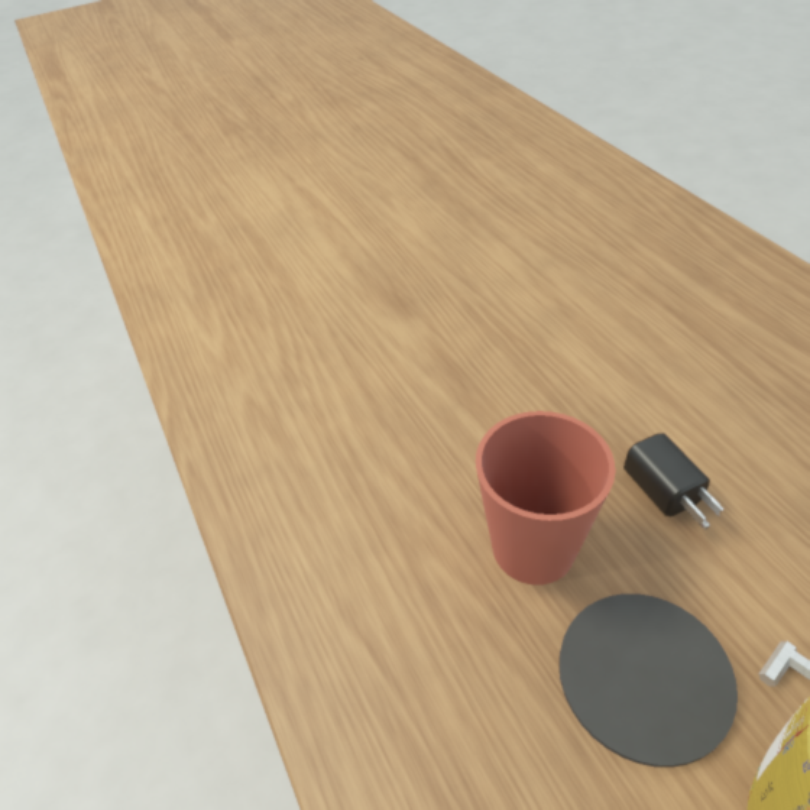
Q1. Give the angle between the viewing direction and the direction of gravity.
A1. 43 deg

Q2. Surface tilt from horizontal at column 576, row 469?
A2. 83 deg

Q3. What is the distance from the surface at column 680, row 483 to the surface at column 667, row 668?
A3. 10.3 centimeters

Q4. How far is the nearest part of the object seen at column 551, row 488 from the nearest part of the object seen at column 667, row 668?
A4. 2.2 centimeters

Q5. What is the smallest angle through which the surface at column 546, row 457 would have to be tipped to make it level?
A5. 83 deg

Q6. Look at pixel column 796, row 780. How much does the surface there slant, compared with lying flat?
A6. 89 deg

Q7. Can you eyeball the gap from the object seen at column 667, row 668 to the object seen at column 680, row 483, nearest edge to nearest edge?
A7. 4.9 centimeters

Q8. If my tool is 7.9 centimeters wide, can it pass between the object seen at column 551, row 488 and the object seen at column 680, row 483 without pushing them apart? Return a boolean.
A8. False

